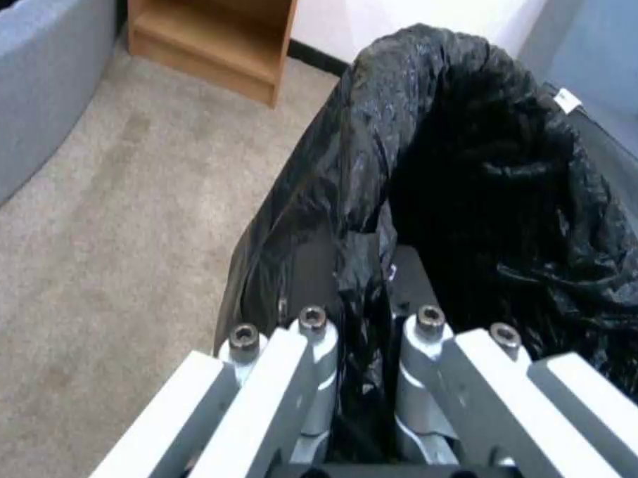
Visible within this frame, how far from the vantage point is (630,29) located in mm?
1059

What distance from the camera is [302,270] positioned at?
0.317 ft

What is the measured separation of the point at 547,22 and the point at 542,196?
1253 millimetres

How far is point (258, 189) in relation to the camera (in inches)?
30.34

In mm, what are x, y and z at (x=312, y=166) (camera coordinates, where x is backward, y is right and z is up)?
(-117, -2, 18)

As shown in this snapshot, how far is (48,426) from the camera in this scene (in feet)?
1.31

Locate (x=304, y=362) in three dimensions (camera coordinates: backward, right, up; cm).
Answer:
(-7.3, -0.3, -2.0)

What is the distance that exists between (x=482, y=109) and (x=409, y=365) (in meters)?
0.13

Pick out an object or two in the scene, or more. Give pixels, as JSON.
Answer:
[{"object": "liner", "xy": [431, 170]}]

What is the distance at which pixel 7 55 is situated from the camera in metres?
0.48

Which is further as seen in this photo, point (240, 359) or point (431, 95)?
point (431, 95)

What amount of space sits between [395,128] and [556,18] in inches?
52.67

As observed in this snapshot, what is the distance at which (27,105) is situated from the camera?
0.53 m

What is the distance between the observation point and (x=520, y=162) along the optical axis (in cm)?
19.5

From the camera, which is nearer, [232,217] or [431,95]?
[431,95]

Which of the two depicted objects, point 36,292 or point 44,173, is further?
point 44,173

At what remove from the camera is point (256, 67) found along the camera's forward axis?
956mm

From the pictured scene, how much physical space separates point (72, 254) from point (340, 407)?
0.58 metres
